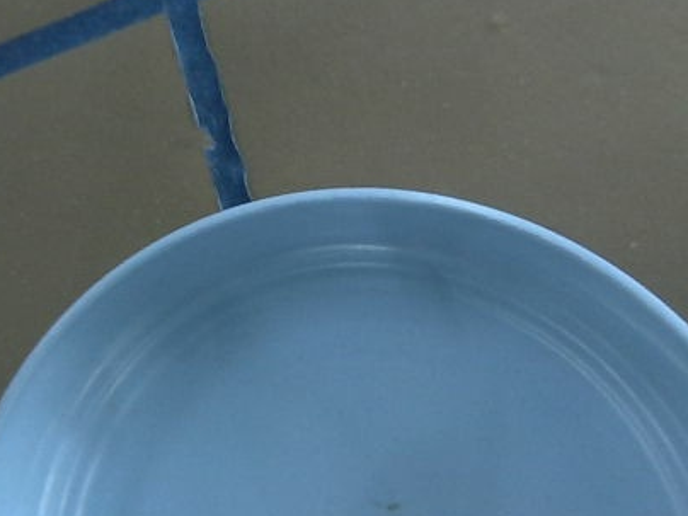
The camera sees the point at (501, 411) at a depth of 19.4 cm.
The point at (130, 31) lies at roughly 22.5 cm from the camera.
The distance between the lens and the point at (632, 143) is 19.5 cm.
In this image, the depth of the point at (368, 355) is roughly 20.1 cm.
In the real scene, the point at (79, 341) and the point at (215, 469) are separated by 4.9 cm, point to point.
